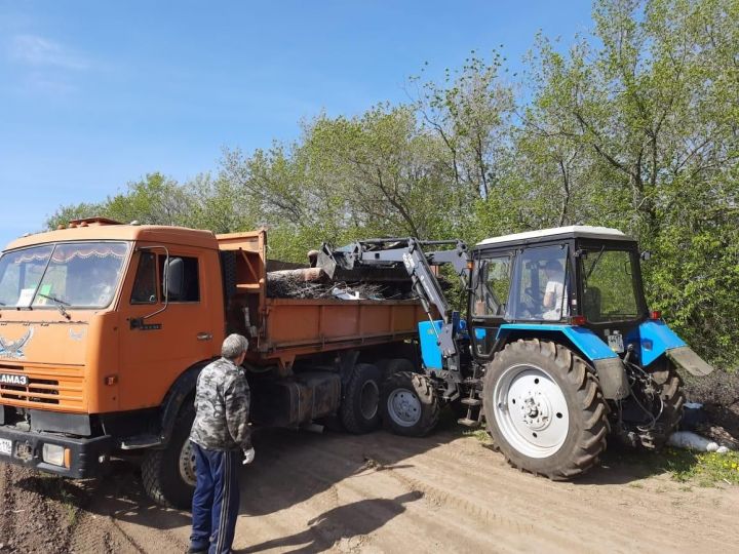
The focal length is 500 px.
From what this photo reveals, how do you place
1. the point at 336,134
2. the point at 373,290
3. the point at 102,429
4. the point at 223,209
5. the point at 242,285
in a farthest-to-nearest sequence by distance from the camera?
the point at 223,209 → the point at 336,134 → the point at 373,290 → the point at 242,285 → the point at 102,429

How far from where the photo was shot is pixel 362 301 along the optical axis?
748cm

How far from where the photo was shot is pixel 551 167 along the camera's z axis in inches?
465

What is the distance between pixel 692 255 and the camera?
833 centimetres

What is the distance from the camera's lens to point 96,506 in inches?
182

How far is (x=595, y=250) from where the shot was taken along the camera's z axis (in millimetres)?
5660

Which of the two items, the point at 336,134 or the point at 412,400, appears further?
the point at 336,134

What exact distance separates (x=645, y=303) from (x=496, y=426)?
2.47 meters

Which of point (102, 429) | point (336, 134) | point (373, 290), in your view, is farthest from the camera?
point (336, 134)

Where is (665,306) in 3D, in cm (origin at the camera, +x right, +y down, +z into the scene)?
(498, 49, 841)

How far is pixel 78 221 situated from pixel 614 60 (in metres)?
9.44

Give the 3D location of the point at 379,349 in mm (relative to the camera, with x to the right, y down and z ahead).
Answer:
(164, 1220, 8445)

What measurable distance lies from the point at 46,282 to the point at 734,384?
28.2ft

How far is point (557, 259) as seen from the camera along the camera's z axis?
5.61 metres

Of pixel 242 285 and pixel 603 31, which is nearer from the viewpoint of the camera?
pixel 242 285

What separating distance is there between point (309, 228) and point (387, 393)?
10346mm

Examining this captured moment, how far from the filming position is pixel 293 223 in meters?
20.6

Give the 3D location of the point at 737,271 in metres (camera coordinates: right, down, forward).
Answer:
(5.74, -0.09, 7.81)

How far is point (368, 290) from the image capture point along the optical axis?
323 inches

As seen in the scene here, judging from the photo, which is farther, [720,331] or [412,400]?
[720,331]

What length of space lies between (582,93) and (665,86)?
161cm

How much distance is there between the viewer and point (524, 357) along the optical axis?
17.7 feet

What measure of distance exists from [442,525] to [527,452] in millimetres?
1592
